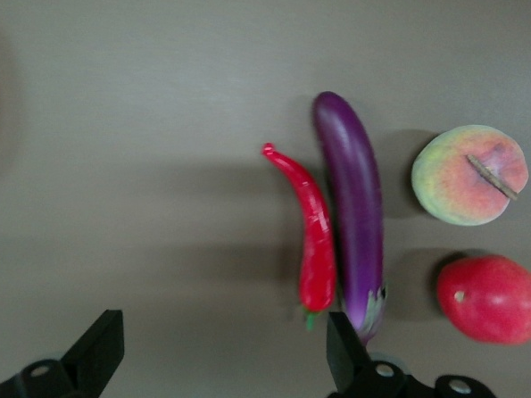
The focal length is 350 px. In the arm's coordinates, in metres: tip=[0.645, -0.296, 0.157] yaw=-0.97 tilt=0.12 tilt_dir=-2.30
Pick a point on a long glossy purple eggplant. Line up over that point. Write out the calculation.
Long glossy purple eggplant: at (345, 144)
Where the gripper would land: (232, 219)
Offset right in the picture ≈ 0.093 m
Offset up in the picture ≈ 0.071 m
Picture right, in the arm's axes = (cos(yaw), sin(yaw)) = (cos(-0.97), sin(-0.97)) = (0.565, -0.825)
Picture up, in the arm's axes = (-sin(yaw), cos(yaw)) = (0.825, 0.565)
Move = offset right × picture right + offset up × picture up = 0.093 × (0.565, -0.825) + 0.071 × (0.825, 0.565) = (0.111, -0.037) m
Goal = tip + move = (0.645, -0.296) + (0.111, -0.037) = (0.756, -0.333) m
Length of the move = √(0.111² + (-0.037)²) = 0.117 m
Lined up before moving (within 0.02 m)? 0.117 ≥ 0.02, so no
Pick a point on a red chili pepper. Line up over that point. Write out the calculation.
Red chili pepper: at (318, 281)
Where the gripper would land: (232, 219)
Offset right in the picture ≈ 0.076 m
Offset up in the picture ≈ -0.055 m
Picture right, in the arm's axes = (cos(yaw), sin(yaw)) = (cos(-0.97), sin(-0.97)) = (0.565, -0.825)
Picture up, in the arm's axes = (-sin(yaw), cos(yaw)) = (0.825, 0.565)
Move = offset right × picture right + offset up × picture up = 0.076 × (0.565, -0.825) + (-0.055) × (0.825, 0.565) = (-0.002, -0.094) m
Goal = tip + move = (0.645, -0.296) + (-0.002, -0.094) = (0.643, -0.390) m
Length of the move = √((-0.002)² + (-0.094)²) = 0.094 m
Lined up before moving (within 0.02 m)? 0.094 ≥ 0.02, so no
